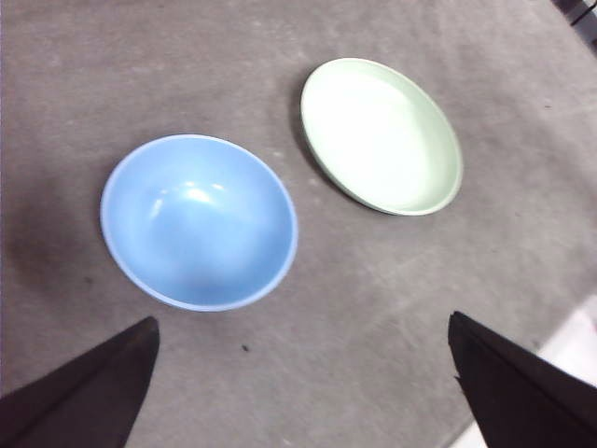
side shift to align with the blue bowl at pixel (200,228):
8.8 centimeters to the left
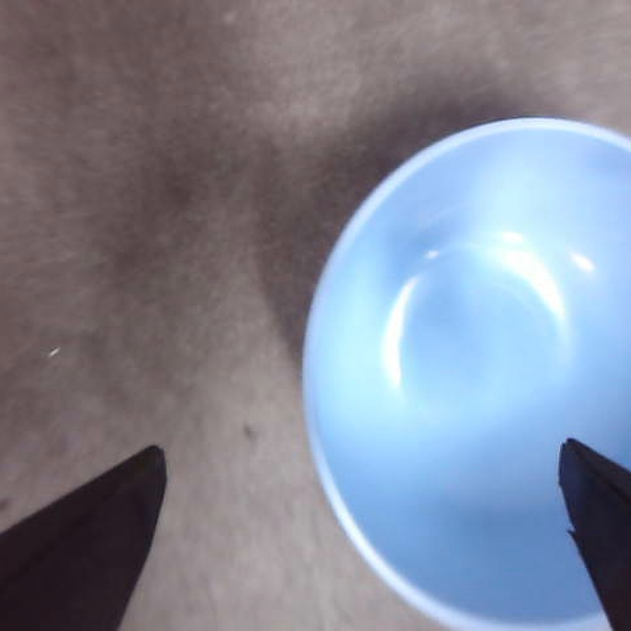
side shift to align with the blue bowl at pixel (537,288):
5.9 centimeters to the right
